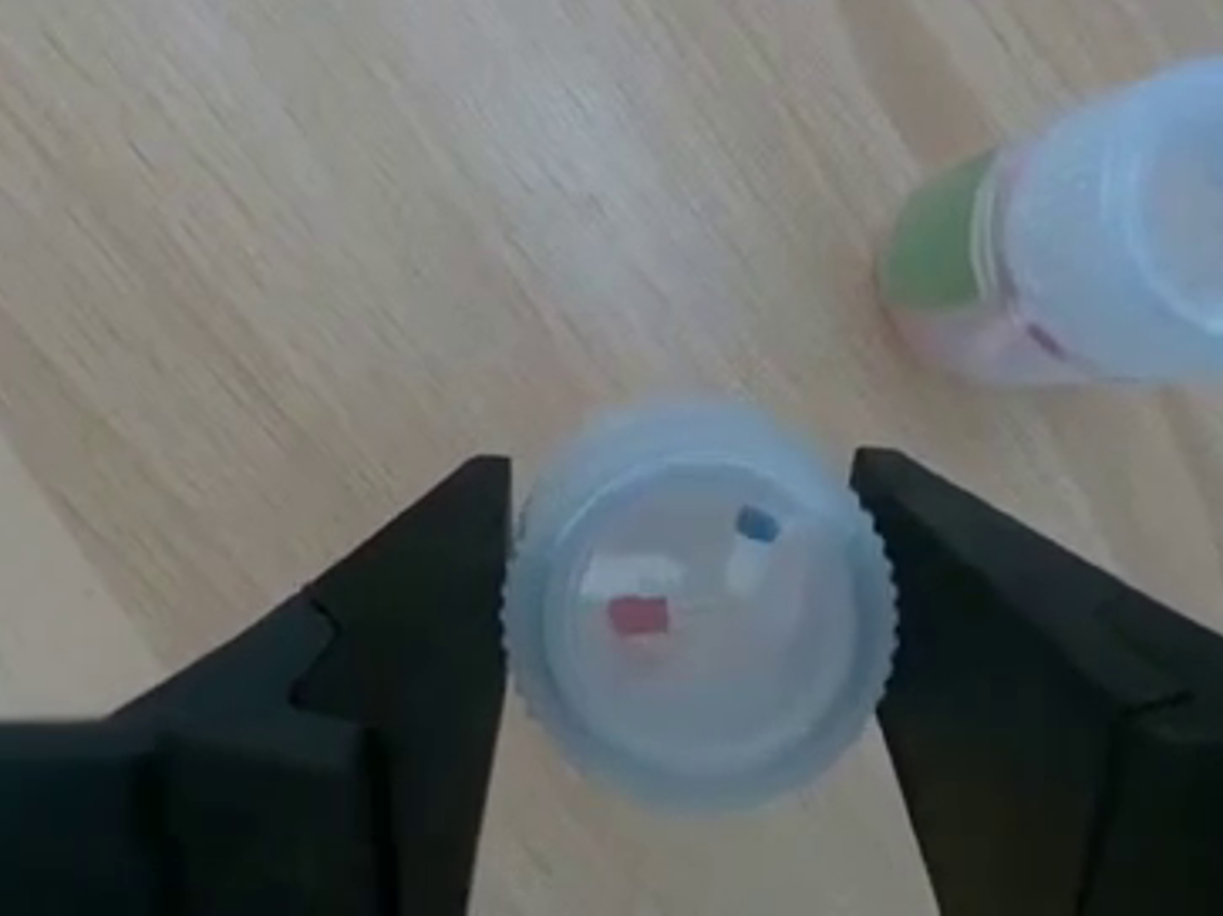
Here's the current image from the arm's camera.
1. 1.4 cm: is the small translucent bottle wider than that?
[A] No
[B] Yes
B
2. I want to know how far the green label is from the camera.
[A] 9 cm
[B] 21 cm
[C] 14 cm
C
